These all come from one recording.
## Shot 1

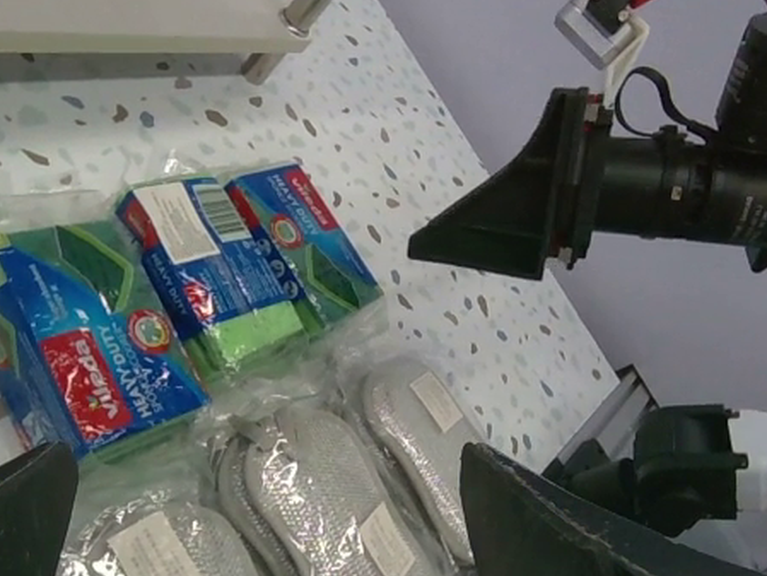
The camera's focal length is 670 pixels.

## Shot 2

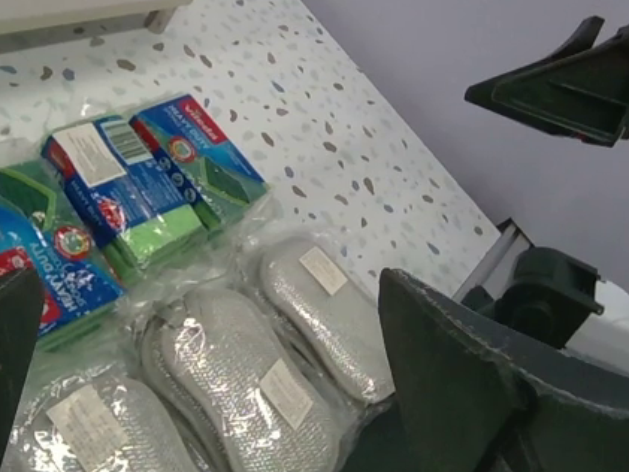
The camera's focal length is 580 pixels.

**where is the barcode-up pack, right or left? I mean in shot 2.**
left

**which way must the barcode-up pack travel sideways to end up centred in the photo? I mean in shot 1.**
right

